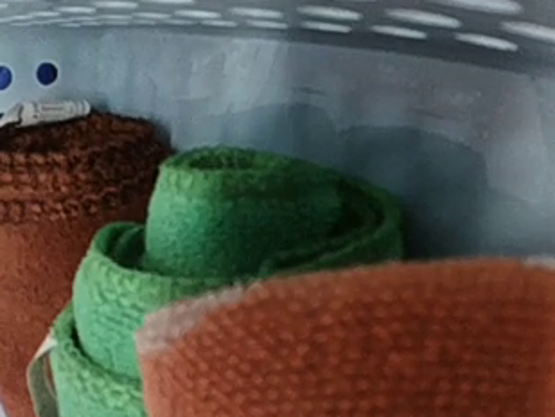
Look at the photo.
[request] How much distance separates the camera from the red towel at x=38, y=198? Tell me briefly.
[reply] 13.4 centimetres from the camera.
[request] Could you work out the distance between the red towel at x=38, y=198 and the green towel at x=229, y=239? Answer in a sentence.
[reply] They're about 6.6 centimetres apart.
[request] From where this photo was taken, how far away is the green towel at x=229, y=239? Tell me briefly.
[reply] 9.0 centimetres.
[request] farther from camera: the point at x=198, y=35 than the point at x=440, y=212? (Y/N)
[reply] Y
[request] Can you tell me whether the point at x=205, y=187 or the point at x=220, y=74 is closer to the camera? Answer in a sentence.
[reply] It looks like the point at x=205, y=187 is nearer.
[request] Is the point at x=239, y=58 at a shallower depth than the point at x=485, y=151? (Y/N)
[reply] N
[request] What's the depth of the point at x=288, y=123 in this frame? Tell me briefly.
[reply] Maybe 13.9 centimetres.
